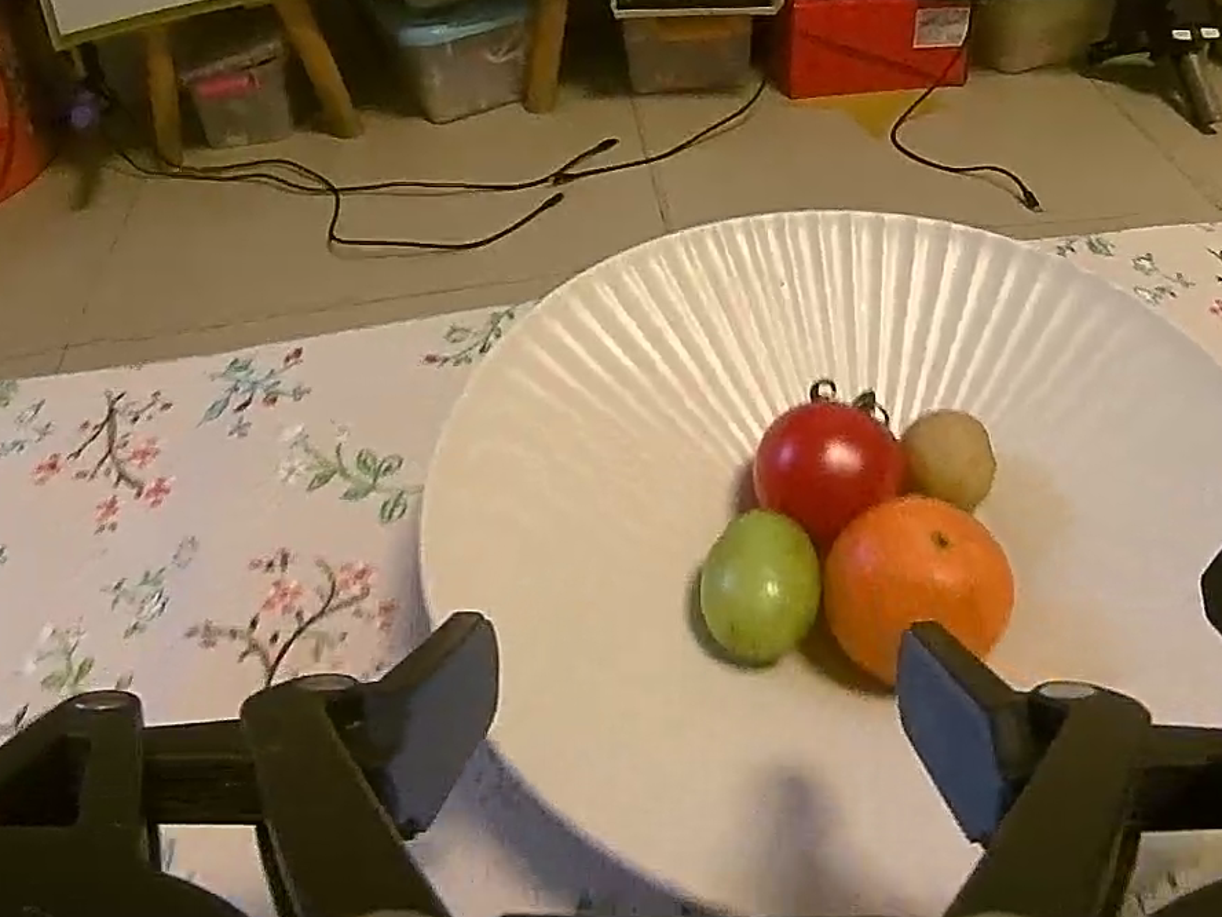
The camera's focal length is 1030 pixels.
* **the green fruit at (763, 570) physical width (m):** 0.026
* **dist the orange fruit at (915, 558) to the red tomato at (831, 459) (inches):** 1.4
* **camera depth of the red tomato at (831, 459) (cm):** 23.7
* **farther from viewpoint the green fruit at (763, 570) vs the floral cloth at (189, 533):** floral cloth
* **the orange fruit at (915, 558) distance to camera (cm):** 21.0
